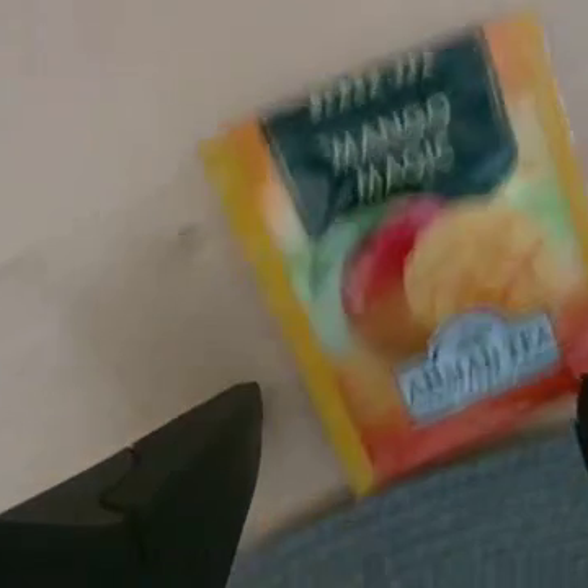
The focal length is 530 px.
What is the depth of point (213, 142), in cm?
9.5
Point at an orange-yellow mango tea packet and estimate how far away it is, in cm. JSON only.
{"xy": [399, 182], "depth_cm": 9.8}
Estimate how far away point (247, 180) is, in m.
0.097
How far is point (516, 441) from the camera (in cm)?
11.2
